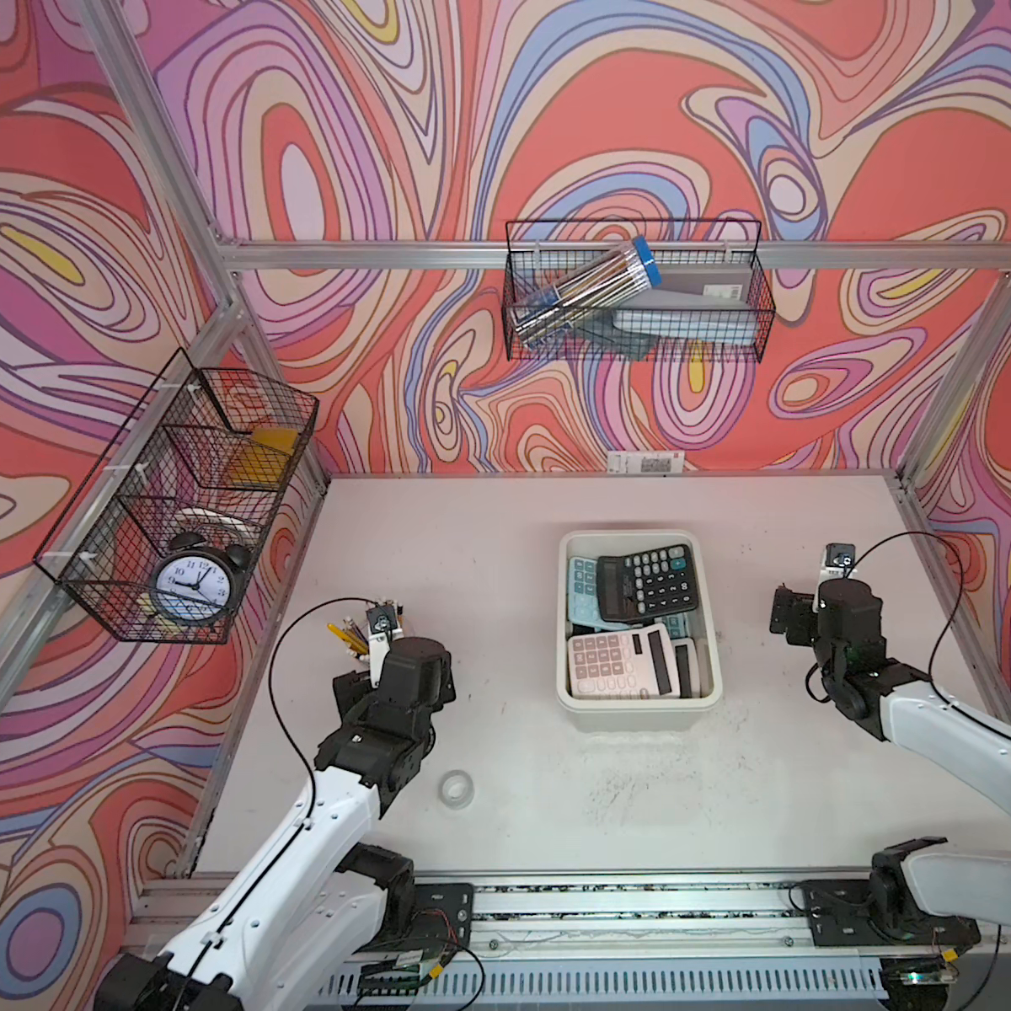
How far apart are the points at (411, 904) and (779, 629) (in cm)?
56.6
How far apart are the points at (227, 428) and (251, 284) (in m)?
0.237
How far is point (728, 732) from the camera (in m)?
0.899
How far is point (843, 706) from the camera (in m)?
0.665
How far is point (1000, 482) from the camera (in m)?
0.994
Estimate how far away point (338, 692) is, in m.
0.742
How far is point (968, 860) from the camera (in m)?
0.566
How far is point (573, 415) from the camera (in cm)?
116.3
